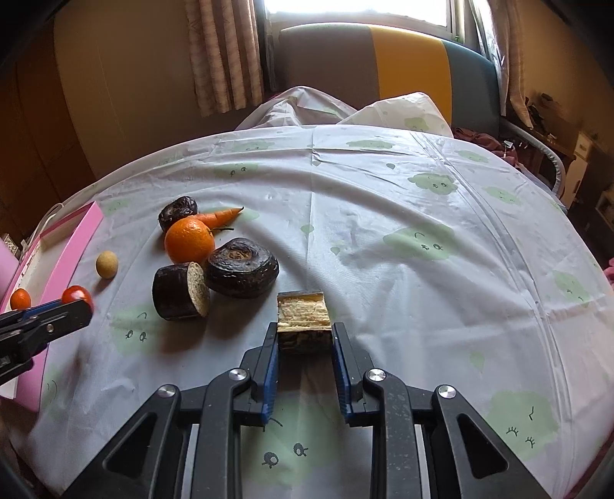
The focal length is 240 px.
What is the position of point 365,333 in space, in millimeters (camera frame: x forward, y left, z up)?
(127, -34, -37)

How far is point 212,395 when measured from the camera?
2.50 inches

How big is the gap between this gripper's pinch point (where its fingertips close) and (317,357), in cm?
1.6

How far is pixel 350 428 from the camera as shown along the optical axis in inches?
3.62

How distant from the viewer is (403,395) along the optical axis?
63 millimetres

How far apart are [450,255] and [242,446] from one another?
0.19 m

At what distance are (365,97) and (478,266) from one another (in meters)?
0.95

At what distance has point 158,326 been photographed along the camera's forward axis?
5.43 inches

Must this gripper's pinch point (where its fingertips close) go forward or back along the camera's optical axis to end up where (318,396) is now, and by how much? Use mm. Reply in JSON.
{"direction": "back", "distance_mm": 24}

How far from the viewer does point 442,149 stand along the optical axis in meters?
0.30

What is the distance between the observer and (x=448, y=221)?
0.19 metres

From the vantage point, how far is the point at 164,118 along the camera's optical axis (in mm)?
939

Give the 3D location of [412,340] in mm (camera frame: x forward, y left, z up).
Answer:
(120, -61, -41)

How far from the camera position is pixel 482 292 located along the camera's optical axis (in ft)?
0.44

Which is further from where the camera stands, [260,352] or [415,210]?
[415,210]

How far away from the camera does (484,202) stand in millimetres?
206

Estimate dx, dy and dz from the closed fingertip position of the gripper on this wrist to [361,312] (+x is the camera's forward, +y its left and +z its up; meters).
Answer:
(0.007, -0.032, 0.010)

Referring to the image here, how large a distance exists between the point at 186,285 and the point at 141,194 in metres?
0.27

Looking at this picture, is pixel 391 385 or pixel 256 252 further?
pixel 256 252

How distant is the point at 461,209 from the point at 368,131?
23.7 centimetres

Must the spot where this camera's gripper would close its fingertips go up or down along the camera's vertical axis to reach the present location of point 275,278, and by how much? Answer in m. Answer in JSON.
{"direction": "up", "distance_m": 0.030}

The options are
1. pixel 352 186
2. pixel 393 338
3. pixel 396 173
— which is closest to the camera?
pixel 393 338

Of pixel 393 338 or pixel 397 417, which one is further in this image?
pixel 393 338

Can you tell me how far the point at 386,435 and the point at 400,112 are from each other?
0.62 metres

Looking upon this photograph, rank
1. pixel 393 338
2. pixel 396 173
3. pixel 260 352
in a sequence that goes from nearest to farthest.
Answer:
pixel 260 352
pixel 393 338
pixel 396 173

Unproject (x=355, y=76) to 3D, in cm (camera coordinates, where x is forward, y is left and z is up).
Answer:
(70.8, -20.7, 78.2)

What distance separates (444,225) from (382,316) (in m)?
0.12
